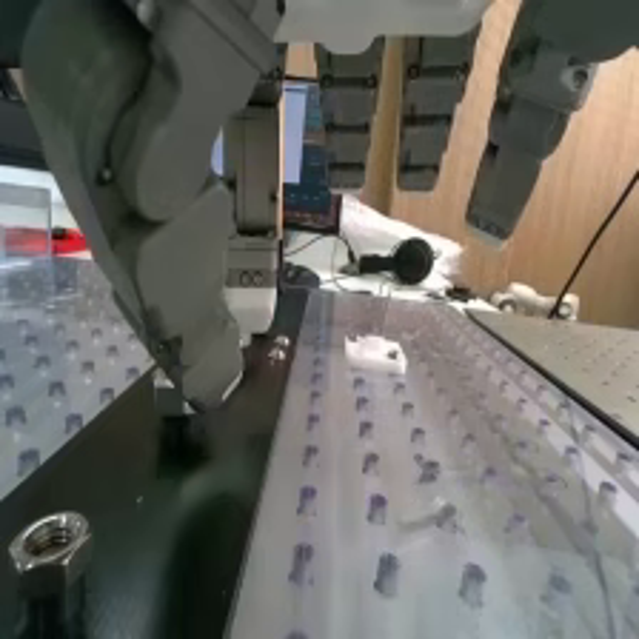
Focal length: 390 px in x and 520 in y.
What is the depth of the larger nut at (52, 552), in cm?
7.1
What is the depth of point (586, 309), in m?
2.655
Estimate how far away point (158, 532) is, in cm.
10.2
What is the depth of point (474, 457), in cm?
16.2
